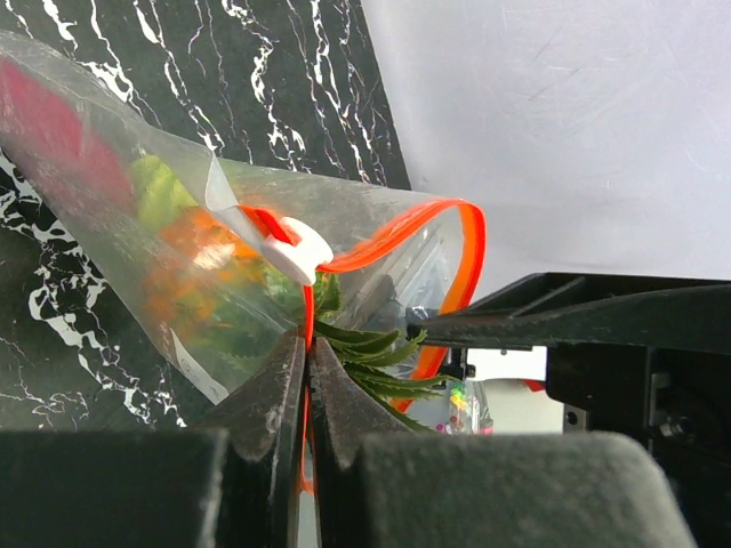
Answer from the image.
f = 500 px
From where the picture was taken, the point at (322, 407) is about 8.8cm away.
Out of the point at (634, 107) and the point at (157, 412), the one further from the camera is the point at (634, 107).
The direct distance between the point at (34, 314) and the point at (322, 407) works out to 29.8cm.
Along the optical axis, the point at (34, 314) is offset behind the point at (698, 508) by 11.2cm.
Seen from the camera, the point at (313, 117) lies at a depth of 55.4cm.
